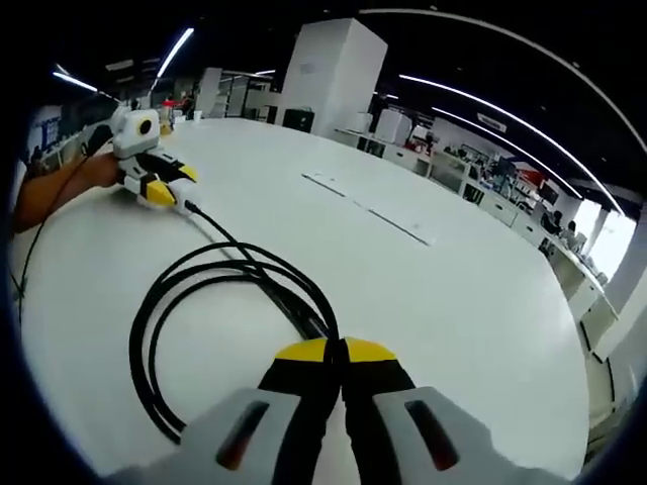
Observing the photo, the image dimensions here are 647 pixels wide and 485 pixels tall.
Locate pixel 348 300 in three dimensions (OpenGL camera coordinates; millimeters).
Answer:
(12, -50, -190)

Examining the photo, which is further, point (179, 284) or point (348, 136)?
point (348, 136)

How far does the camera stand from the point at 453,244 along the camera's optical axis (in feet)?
1.17

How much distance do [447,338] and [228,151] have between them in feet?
2.14

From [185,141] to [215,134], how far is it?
0.602 feet

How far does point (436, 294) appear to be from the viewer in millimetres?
226

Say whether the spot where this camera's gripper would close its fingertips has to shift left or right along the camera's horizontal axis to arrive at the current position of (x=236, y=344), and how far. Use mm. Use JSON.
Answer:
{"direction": "left", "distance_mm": 81}

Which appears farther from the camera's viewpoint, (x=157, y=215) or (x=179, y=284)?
(x=157, y=215)

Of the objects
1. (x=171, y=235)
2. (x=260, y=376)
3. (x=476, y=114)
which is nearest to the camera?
(x=260, y=376)

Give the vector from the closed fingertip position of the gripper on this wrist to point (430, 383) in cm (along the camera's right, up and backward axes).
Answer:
(6.4, -5.4, -0.5)

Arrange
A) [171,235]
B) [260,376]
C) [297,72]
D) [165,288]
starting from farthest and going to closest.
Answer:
[297,72], [171,235], [165,288], [260,376]

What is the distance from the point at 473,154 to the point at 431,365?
631.1 centimetres

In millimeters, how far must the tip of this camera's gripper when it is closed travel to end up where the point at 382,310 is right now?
70

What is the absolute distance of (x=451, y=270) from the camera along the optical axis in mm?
279

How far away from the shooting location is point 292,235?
25.2 centimetres

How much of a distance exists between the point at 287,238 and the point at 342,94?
3.19m

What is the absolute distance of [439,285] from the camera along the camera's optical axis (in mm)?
242

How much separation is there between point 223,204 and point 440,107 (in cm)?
638.7

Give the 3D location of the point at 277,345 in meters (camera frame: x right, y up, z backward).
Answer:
(-0.041, -0.071, -0.137)

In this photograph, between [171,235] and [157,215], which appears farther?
[157,215]

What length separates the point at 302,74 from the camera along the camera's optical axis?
246.4cm

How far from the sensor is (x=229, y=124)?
3.448 ft

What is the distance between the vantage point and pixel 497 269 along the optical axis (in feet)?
1.08

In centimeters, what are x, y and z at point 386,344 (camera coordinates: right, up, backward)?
(4.2, -8.1, -16.0)

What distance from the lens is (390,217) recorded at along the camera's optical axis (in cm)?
37.1

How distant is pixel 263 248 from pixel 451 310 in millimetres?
221

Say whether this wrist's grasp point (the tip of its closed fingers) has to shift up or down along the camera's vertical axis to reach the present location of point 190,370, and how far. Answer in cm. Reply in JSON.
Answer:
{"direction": "down", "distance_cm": 2.7}
